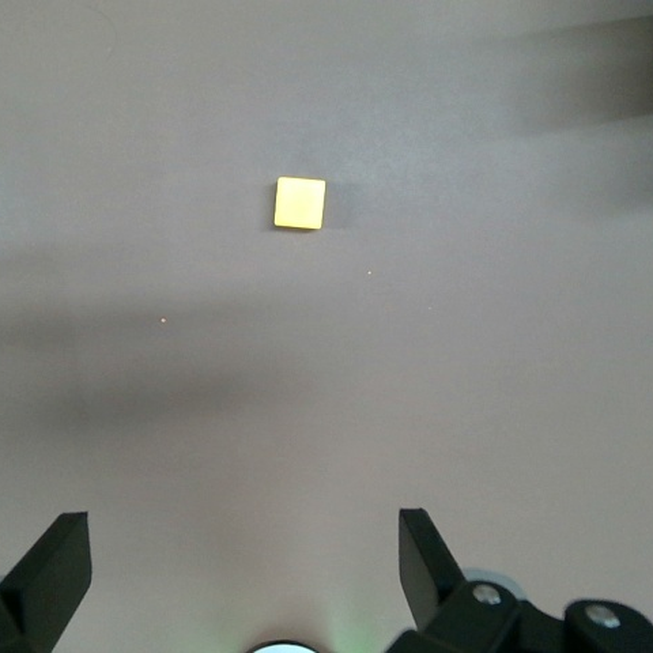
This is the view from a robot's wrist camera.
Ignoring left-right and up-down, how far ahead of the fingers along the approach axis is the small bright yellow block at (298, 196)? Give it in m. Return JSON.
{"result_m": 0.40}

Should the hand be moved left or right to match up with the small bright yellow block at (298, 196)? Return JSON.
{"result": "right"}

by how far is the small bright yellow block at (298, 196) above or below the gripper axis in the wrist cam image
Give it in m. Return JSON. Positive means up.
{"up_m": 0.15}

